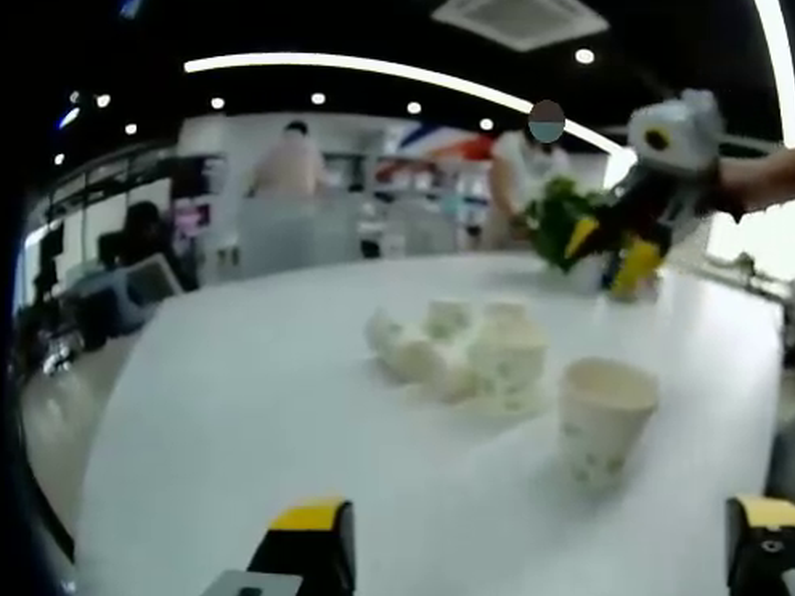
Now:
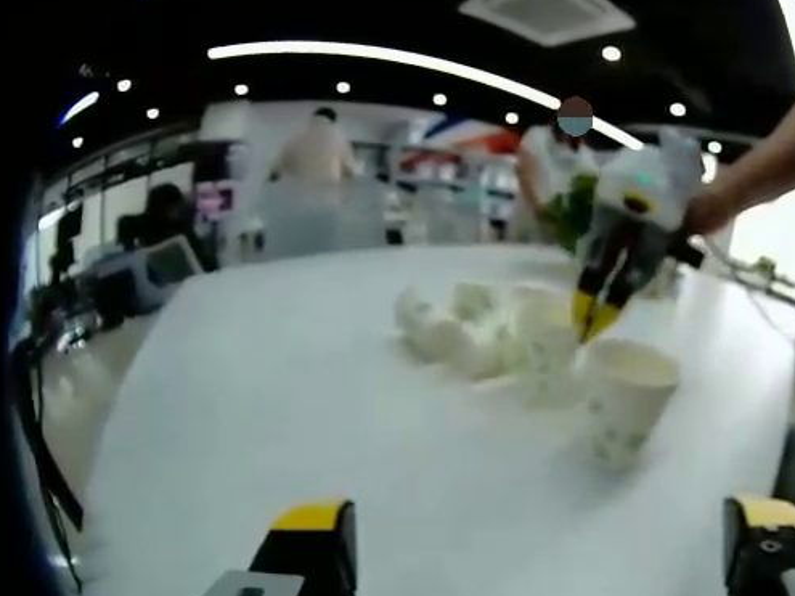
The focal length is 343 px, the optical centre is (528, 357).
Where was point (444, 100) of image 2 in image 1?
[418, 108]
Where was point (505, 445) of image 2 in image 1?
[482, 472]
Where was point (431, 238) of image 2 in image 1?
[408, 249]
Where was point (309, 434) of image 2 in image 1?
[284, 467]
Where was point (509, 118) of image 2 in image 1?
[484, 124]
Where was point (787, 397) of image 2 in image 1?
[773, 399]
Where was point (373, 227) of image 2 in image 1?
[349, 239]
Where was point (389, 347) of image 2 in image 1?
[363, 368]
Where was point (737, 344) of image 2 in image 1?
[720, 346]
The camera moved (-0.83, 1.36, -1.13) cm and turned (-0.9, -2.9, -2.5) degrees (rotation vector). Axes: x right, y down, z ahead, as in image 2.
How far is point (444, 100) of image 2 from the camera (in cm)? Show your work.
Match in image 1: (418, 108)
Lens distortion: too large to triangulate
Estimated depth ~ 408.7 cm
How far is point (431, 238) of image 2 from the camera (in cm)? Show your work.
Match in image 1: (408, 249)
Lens distortion: too large to triangulate
Estimated depth ~ 254.4 cm
